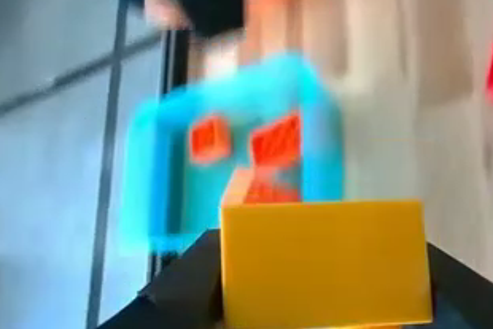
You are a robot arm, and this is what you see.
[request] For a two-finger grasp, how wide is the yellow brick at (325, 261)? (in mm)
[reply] It measures about 18 mm.
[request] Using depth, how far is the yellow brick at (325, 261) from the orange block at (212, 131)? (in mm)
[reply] Approximately 393 mm.
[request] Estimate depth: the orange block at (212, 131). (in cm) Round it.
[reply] 46 cm or so.
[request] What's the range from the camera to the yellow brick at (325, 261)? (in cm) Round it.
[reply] About 8 cm.
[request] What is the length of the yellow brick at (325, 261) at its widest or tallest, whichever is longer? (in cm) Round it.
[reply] I'd guess 3 cm.
